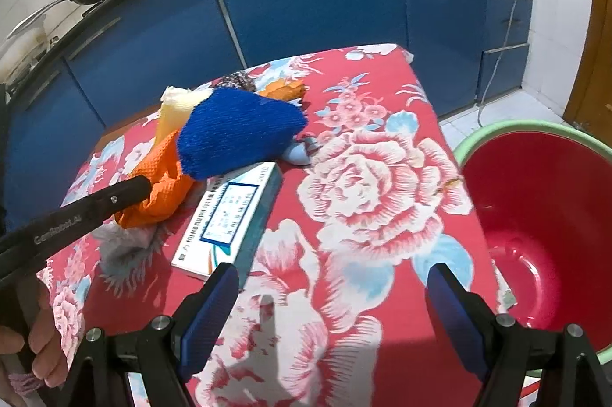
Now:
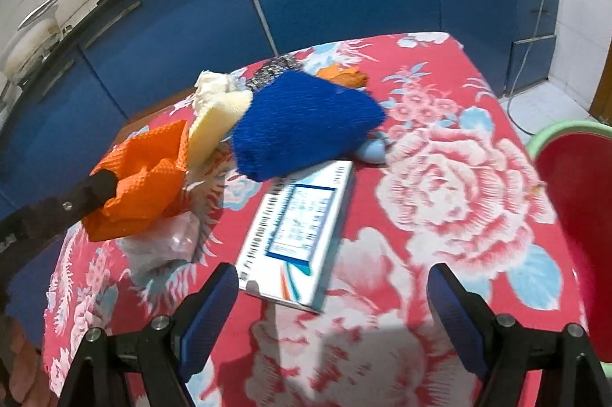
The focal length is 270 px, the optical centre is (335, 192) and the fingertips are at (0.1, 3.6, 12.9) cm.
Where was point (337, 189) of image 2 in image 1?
[259, 186]
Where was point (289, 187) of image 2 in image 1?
[223, 185]
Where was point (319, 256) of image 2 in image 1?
[238, 240]
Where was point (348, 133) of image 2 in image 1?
[271, 138]
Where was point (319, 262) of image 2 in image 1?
[238, 244]
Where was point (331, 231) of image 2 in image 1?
[250, 220]
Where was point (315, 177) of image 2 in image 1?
[245, 176]
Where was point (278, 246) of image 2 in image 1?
[209, 232]
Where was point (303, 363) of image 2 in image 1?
[226, 333]
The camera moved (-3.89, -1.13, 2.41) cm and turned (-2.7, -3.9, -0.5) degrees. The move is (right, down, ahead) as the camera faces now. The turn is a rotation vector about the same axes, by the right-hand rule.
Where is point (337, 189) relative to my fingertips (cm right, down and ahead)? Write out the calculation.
Match in image 1: (259, 186)
Lens distortion: small
Corrected for the turn = (259, 186) rotated by (2.7, 3.9, 0.5) degrees = (278, 173)
Disparity in x = 278 − 337 = -59 px
Pixels from centre = 278 − 335 = -57 px
Depth = (focal length × move right − pixels from centre × move ahead) / disparity = (270 × (-3.89) − (-57) × 2.41) / (-59) = (-1050.3 − (-137.37)) / (-59) = -912.93 / (-59) = 15.5 cm
Right of the camera = (x − centre x) × depth / focal length = (337 − 335) × 15.5 / 270 = 0.1 cm
Down from the camera = (y − centre y) × depth / focal length = (189 − 192) × 15.5 / 270 = -0.2 cm
From the fingertips = (right, down, depth) − fingertips = (0.1, -0.2, 15.5) − (0.1, 3.6, 12.9) = (0.0, -3.8, 2.6) cm
Between the fingers? no
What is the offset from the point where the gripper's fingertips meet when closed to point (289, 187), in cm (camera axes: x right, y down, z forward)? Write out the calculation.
Match in image 1: (223, 185)
Lens distortion: too large to triangulate
Estimated depth ≈ 16.1 cm
Right of the camera = (x − centre x) × depth / focal length = (289 − 335) × 16.1 / 270 = -2.7 cm
Down from the camera = (y − centre y) × depth / focal length = (187 − 192) × 16.1 / 270 = -0.3 cm
From the fingertips = (right, down, depth) − fingertips = (-2.7, -0.3, 16.1) − (0.1, 3.6, 12.9) = (-2.8, -3.9, 3.2) cm
Between the fingers? no
